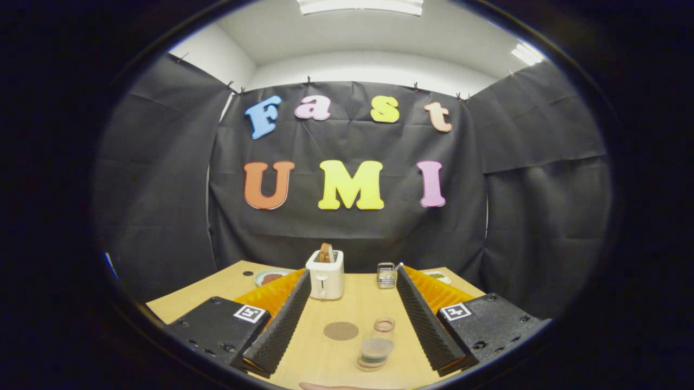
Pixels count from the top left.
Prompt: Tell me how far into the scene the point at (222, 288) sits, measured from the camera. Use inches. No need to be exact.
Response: 19in

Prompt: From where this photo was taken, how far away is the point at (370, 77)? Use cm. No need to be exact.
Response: 107cm

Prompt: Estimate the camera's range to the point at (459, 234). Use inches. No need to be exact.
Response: 36in

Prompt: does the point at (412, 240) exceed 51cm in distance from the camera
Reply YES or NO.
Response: YES

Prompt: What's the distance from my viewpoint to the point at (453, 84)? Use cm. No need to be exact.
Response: 108cm

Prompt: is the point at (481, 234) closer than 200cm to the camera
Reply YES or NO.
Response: YES

